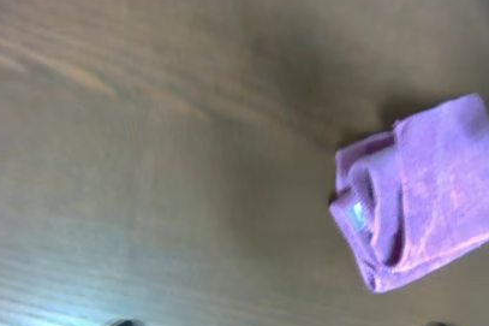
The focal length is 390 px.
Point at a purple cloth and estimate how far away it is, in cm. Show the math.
Location: (423, 205)
Edges: (394, 130), (454, 257)
Size in pixels = √((454 - 394)² + (257 - 130)²) = 140 px
Real size ≈ 11.9 cm
Distance from the camera = focal length × real size / size in pixels = 390 × 11.9 / 140 = 33.1 cm
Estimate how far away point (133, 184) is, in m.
0.287
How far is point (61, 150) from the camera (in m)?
0.276
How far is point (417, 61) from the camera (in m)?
0.368
